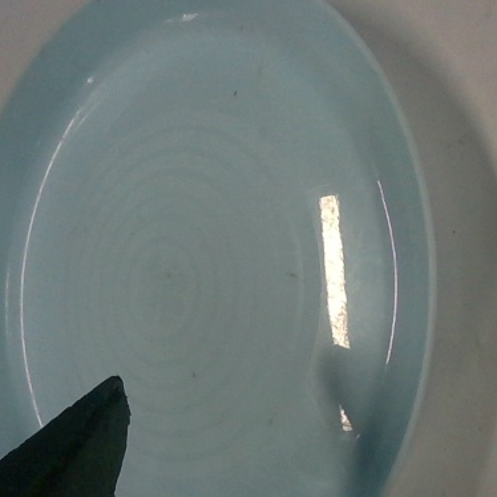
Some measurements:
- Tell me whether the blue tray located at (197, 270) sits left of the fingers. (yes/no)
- yes
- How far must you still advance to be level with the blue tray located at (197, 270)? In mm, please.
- 60 mm
